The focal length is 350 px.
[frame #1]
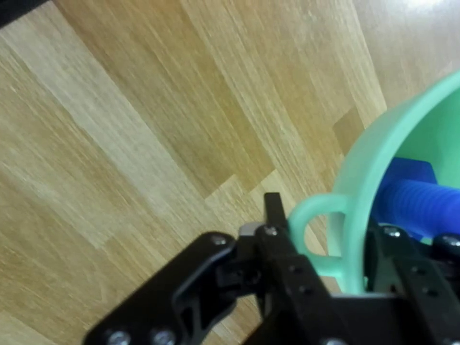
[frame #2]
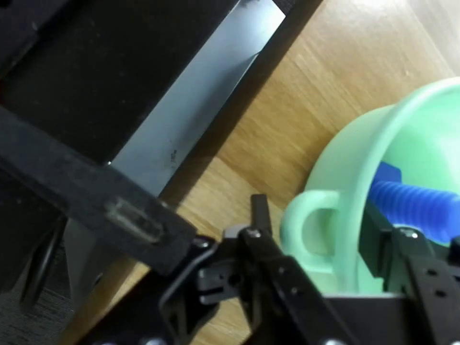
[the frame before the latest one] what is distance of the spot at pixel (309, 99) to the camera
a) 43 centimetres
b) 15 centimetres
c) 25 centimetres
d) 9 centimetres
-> c
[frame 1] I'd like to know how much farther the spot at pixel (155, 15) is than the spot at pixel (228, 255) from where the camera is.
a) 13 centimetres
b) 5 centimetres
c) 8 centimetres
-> c
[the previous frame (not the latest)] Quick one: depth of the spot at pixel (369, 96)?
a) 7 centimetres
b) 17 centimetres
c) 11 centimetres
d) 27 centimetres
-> d
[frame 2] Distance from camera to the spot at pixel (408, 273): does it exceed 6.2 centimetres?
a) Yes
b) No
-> a
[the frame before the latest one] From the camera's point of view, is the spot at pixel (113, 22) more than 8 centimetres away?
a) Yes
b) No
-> a
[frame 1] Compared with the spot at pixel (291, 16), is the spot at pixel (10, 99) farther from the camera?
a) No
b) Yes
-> a
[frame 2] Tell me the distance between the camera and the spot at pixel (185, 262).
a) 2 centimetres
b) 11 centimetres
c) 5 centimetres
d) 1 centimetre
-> b
